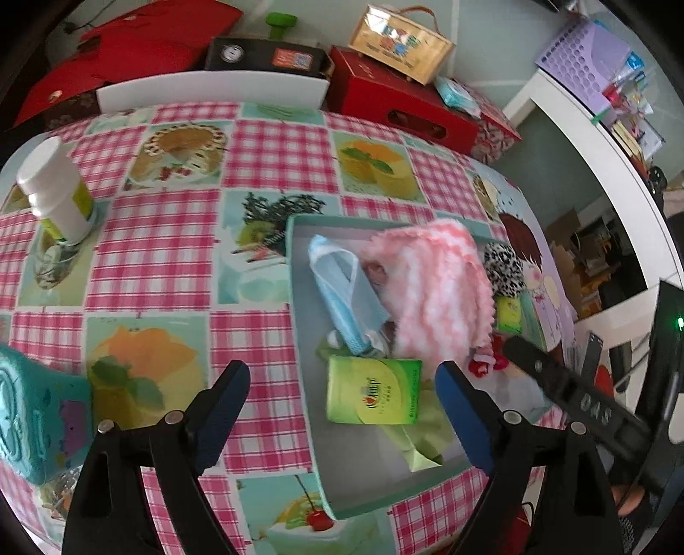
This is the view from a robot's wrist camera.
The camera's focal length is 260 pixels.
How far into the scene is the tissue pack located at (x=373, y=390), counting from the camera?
16.2 centimetres.
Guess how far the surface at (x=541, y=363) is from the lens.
11.7 centimetres.
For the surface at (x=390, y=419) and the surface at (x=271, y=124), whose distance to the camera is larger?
The surface at (x=271, y=124).
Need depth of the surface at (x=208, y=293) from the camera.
18.5 centimetres.
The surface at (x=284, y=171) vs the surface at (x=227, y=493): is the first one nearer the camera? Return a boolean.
False
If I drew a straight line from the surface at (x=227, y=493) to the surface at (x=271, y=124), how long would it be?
38.2 centimetres.
